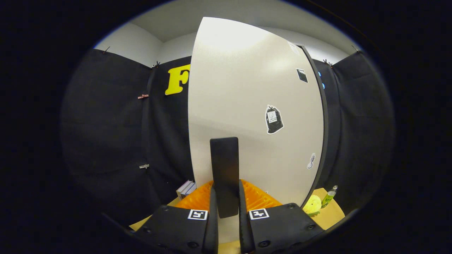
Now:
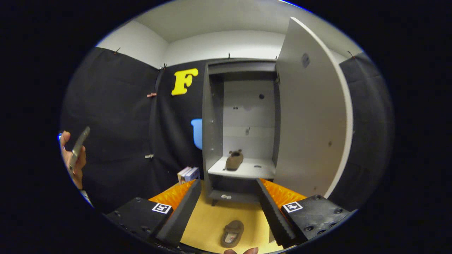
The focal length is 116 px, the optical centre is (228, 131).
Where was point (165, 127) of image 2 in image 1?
[159, 132]
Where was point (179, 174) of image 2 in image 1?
[180, 192]
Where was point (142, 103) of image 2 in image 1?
[133, 106]
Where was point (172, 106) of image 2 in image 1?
[166, 108]
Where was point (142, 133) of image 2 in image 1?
[134, 140]
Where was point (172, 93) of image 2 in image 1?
[166, 93]
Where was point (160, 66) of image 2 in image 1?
[152, 64]
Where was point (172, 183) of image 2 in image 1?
[174, 196]
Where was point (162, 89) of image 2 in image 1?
[154, 90]
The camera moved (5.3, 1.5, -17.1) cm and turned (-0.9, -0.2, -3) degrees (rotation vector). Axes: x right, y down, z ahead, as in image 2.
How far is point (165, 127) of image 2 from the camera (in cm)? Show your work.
Same point in image 1: (159, 132)
Lens distortion: too large to triangulate
Estimated depth ≈ 101.6 cm
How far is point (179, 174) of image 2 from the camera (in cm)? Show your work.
Same point in image 1: (180, 192)
Lens distortion: too large to triangulate
Estimated depth ≈ 65.0 cm
